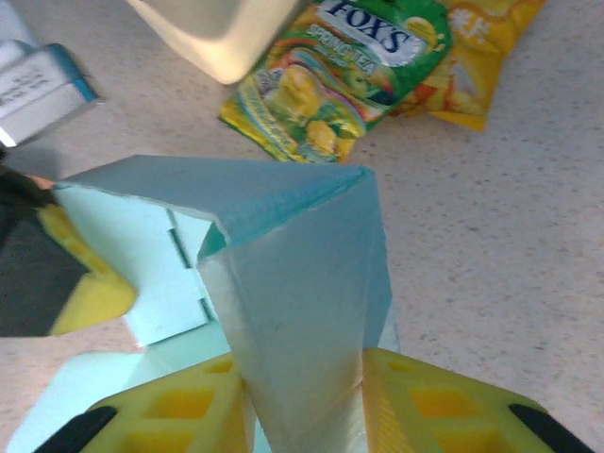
Could you work out the distance between the surface at [589, 92] and the paper box at [282, 283]? Round it. Reply in plain English.
Close to 35 cm.
How far is the surface at [440, 212] from me, looking through this camera? Round it. Reply in plain English.
About 30 cm.
I'm trying to figure out if the surface at [589, 92] or the paper box at [282, 283] is closer to the camera. Which? Reply in plain English.
The paper box at [282, 283] is in front.
What depth would a depth sensor at the camera report for the surface at [436, 31]? Round it. Reply in plain English.
I'd say 28 cm.
Depth to the surface at [296, 237], please. Round it. Reply in plain English.
I'd say 7 cm.
The surface at [440, 212] to the surface at [296, 237], how far? Round it. Reply in plain English.
Estimated: 26 cm.
